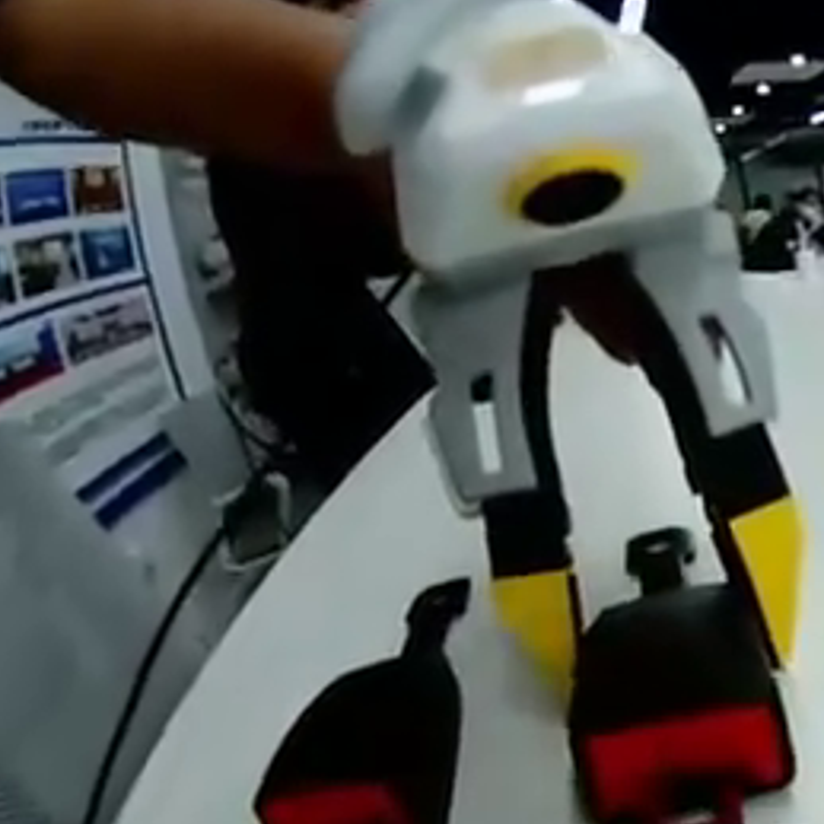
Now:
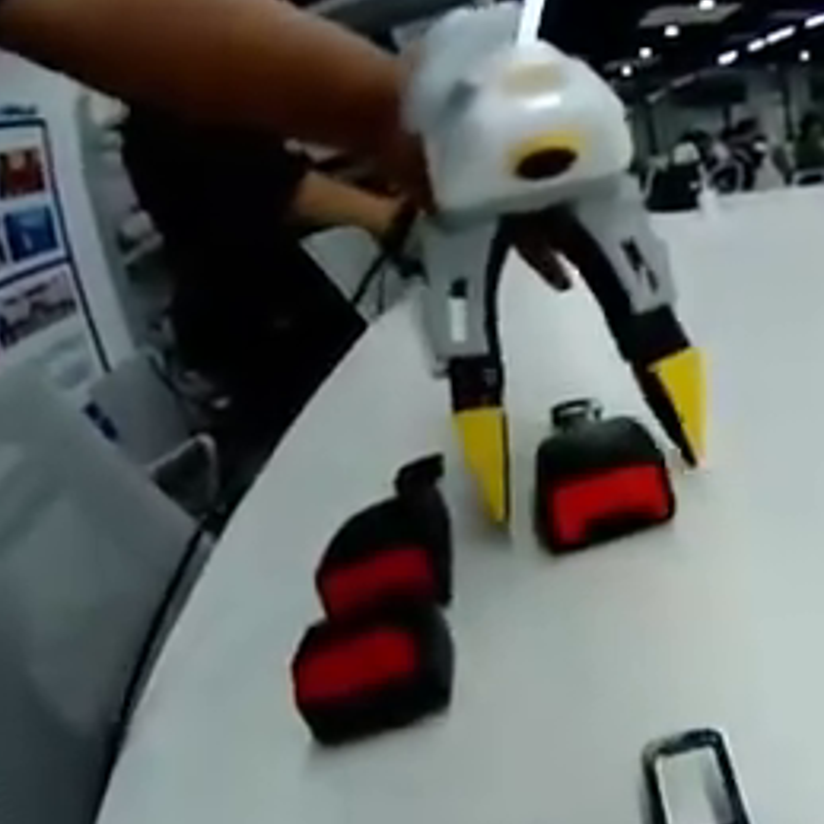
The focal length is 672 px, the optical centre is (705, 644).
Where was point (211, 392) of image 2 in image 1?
[277, 436]
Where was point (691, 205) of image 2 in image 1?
[790, 265]
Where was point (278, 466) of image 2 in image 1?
[301, 553]
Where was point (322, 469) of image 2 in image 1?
[343, 569]
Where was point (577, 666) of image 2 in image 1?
out of view
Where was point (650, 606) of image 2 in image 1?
out of view
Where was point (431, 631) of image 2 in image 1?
out of view
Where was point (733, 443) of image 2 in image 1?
out of view
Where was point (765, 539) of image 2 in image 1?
out of view
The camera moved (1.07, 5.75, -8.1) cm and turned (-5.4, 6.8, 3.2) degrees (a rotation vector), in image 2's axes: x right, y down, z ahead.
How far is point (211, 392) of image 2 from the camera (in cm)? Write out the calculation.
Same point in image 1: (277, 436)
Lens distortion: too large to triangulate
Depth ≈ 93.9 cm
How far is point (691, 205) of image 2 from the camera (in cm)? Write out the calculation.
Same point in image 1: (790, 265)
Lens distortion: too large to triangulate
Depth ≈ 118.8 cm
